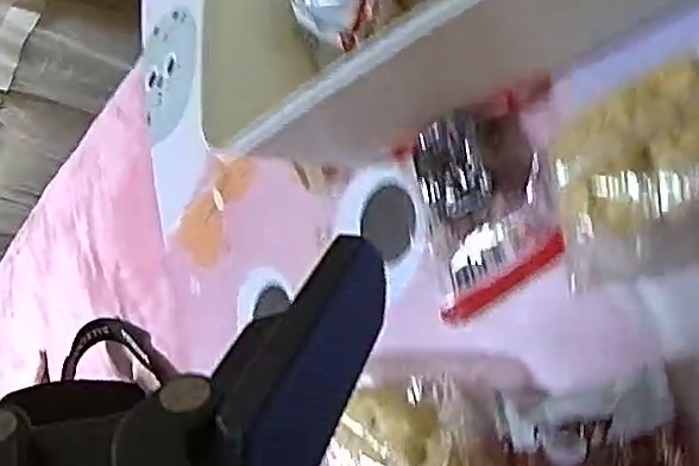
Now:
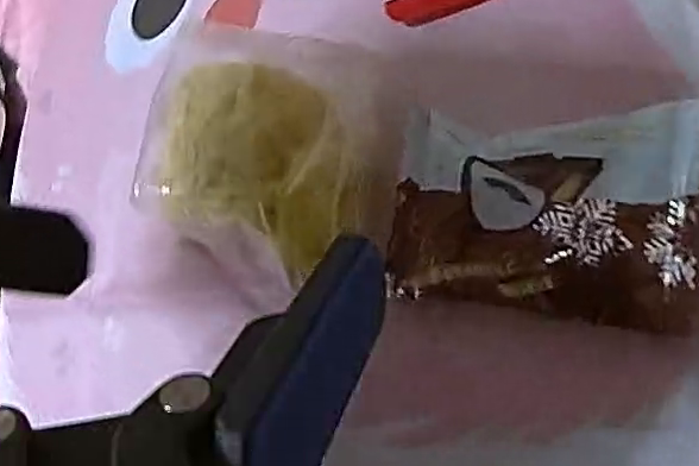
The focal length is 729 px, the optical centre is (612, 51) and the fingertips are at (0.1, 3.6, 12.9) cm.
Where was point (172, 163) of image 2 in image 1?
[351, 461]
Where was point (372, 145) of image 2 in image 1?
[474, 427]
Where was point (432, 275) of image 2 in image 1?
out of view
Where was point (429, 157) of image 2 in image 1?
[511, 428]
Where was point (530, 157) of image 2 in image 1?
[569, 422]
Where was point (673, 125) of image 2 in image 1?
[646, 383]
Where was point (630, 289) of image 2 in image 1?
out of view
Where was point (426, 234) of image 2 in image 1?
out of view
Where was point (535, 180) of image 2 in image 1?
[577, 433]
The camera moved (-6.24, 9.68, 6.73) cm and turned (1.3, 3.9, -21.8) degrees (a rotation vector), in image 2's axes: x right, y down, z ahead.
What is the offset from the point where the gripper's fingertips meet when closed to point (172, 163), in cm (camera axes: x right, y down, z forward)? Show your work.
Match in image 1: (351, 461)
Lens distortion: too large to triangulate
Depth ≈ 19.4 cm
Right of the camera ≈ -13.6 cm
Down from the camera ≈ 3.5 cm
Offset = (right, down, depth) - fingertips = (-13.6, 3.5, 19.4) - (0.1, 3.6, 12.9) = (-13.7, -0.1, 6.5) cm
Is that point where the fingertips would close? no
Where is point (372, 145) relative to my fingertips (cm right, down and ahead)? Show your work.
Match in image 1: (474, 427)
Lens distortion: too large to triangulate
Depth ≈ 19.2 cm
Right of the camera ≈ -6.6 cm
Down from the camera ≈ 2.6 cm
Offset = (right, down, depth) - fingertips = (-6.6, 2.6, 19.2) - (0.1, 3.6, 12.9) = (-6.7, -1.0, 6.3) cm
Is that point where the fingertips would close? no
